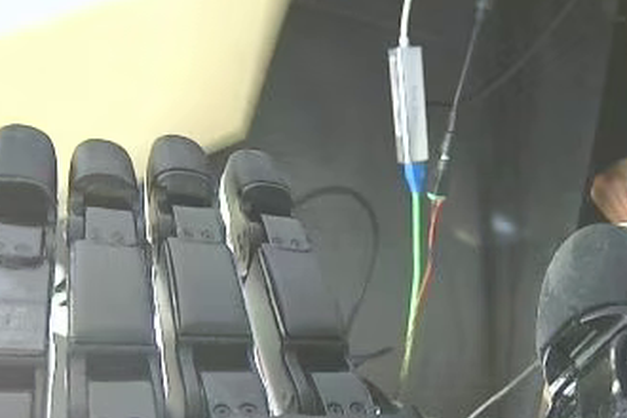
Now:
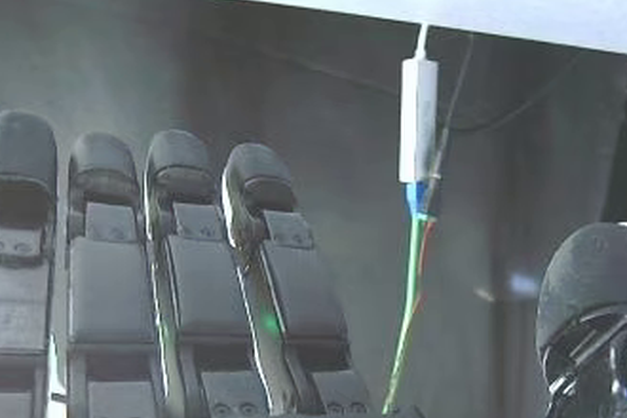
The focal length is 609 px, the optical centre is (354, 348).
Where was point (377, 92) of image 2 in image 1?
[355, 23]
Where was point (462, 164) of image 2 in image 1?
[447, 100]
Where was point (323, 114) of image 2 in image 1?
[298, 50]
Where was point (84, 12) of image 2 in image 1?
out of view
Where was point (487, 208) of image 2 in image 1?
[474, 147]
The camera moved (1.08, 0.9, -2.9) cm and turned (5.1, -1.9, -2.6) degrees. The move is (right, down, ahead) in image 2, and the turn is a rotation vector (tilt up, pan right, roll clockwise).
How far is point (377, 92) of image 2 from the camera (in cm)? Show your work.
In image 1: (355, 23)
Lens distortion: small
Without the rotation = (355, 23) rotated by (-5.1, 1.9, 2.6) degrees = (388, 90)
Parallax in x = 388 - 377 = 11 px
Pixels from centre = 388 - 354 = 34 px
Depth = (focal length * move right - pixels from centre * move ahead) / parallax = (609 * 1.08 - 34 * (-2.9)) / 11 = (657.72 - (-98.6)) / 11 = 756.32 / 11 = 68.8 cm
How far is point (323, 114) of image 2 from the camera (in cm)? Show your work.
In image 1: (298, 50)
Lens distortion: small
Without the rotation = (298, 50) rotated by (-5.1, 1.9, 2.6) degrees = (332, 113)
Parallax in x = 332 - 323 = 9 px, too small to triangulate
Estimated depth ~ 66.0 cm
